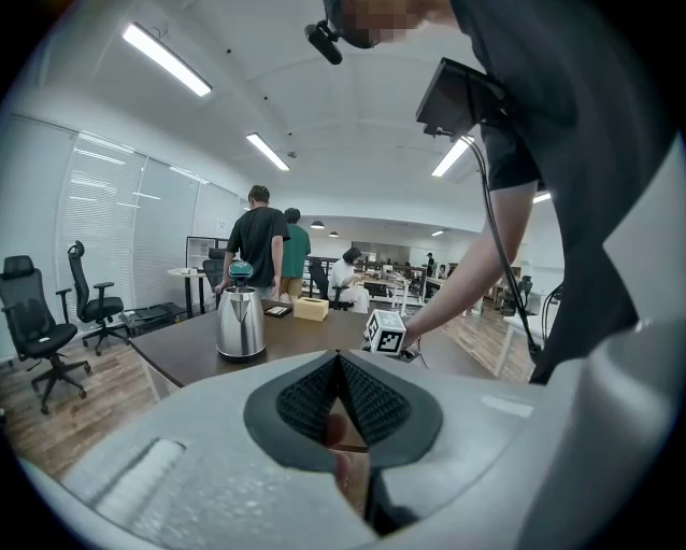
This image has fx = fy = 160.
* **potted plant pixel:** not in the image
